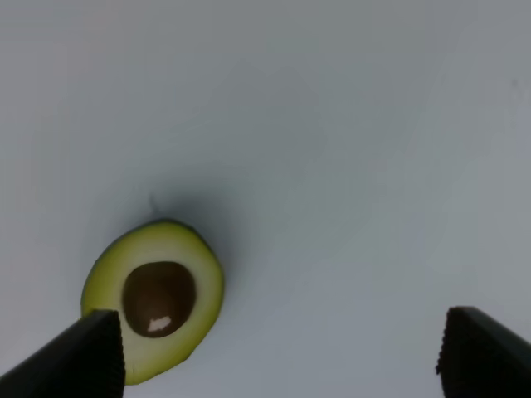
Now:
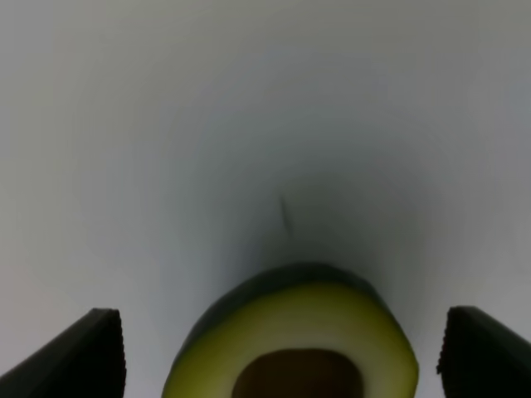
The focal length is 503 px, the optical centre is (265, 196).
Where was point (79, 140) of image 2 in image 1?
[21, 162]
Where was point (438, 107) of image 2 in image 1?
[227, 130]
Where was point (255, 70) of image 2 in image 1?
[126, 115]
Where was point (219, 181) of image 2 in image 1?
[109, 180]
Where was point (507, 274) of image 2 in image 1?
[278, 221]
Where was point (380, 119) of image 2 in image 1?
[198, 138]
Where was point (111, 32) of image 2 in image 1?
[40, 98]
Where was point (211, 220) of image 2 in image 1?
[105, 205]
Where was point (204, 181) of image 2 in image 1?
[100, 181]
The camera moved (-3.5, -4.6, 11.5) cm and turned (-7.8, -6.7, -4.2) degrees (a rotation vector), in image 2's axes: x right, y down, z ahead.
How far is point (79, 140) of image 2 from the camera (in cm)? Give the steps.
Same point in image 1: (21, 162)
Lens distortion: small
Without the rotation = (21, 162) rotated by (7.8, 6.7, 4.2) degrees = (91, 80)
Parallax in y = 80 - 140 = -60 px
Pixels from centre = 80 - 196 = -116 px
Depth = (focal length · move down - pixels from centre · move ahead) / parallax = (503 · (-4.6) - (-116) · 11.5) / (-60) = (-2313.8 - (-1334)) / (-60) = -979.8 / (-60) = 16.3 cm
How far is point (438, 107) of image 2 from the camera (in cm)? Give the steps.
Same point in image 1: (227, 130)
Lens distortion: small
Without the rotation = (227, 130) rotated by (7.8, 6.7, 4.2) degrees = (293, 58)
Parallax in x = 293 - 438 = -145 px
Pixels from centre = 293 - 265 = 28 px
Depth = (focal length · move right - pixels from centre · move ahead) / parallax = (503 · (-3.5) - 28 · 11.5) / (-145) = (-1760.5 - 322) / (-145) = -2082.5 / (-145) = 14.4 cm
